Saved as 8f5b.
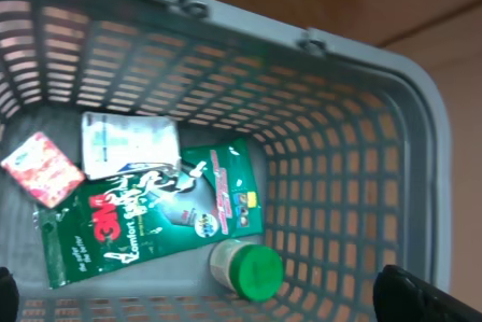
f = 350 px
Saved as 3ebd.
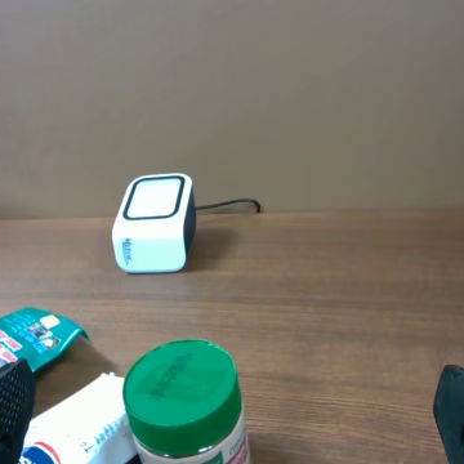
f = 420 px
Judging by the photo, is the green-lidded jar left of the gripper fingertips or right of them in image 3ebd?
Left

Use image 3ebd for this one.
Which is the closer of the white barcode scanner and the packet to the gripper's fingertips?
The packet

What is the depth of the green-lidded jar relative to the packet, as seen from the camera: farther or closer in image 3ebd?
Closer

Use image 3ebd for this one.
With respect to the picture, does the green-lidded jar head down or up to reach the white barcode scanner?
Up

